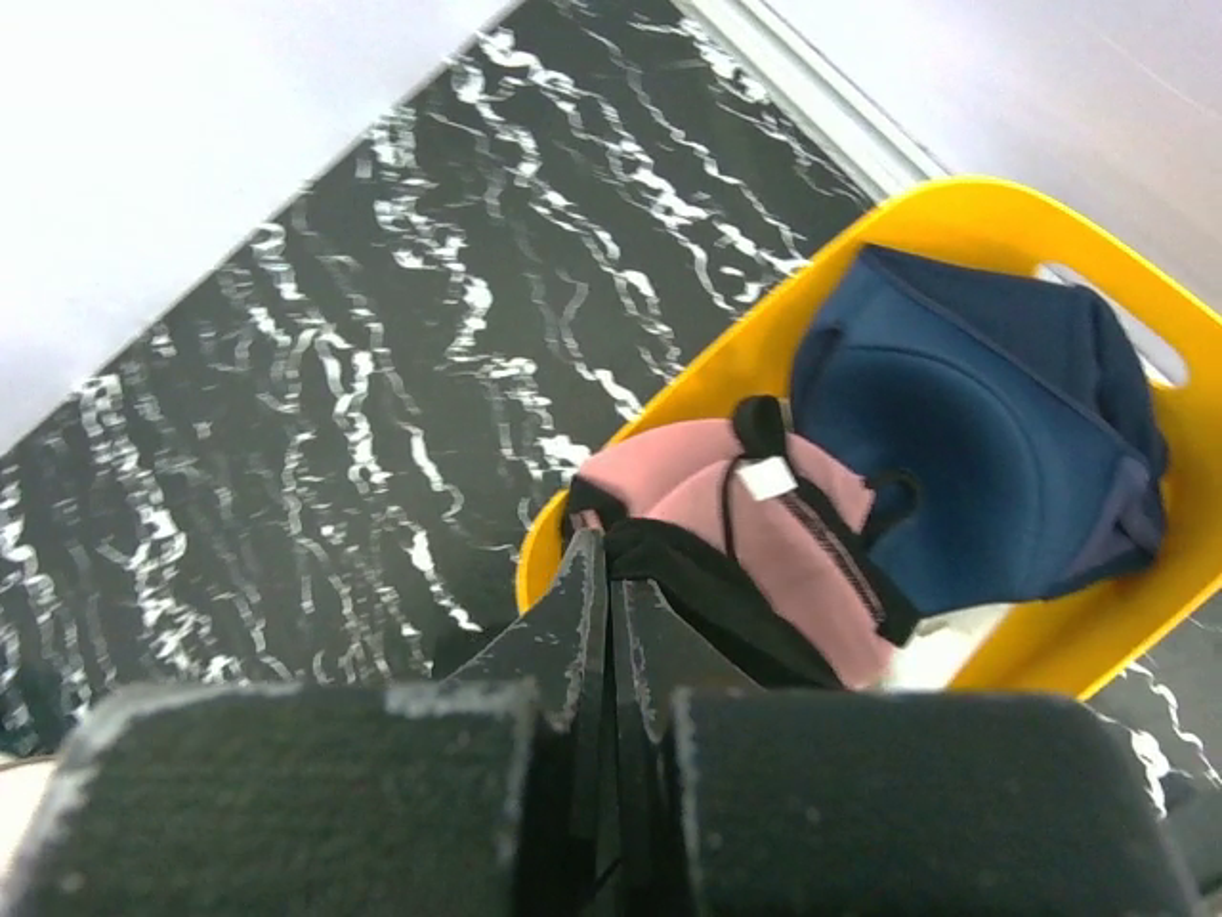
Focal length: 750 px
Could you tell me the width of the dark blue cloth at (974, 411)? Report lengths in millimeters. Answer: 145 mm
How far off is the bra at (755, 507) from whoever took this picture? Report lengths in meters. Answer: 0.311 m
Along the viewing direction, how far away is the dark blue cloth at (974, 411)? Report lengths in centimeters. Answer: 32.0 cm
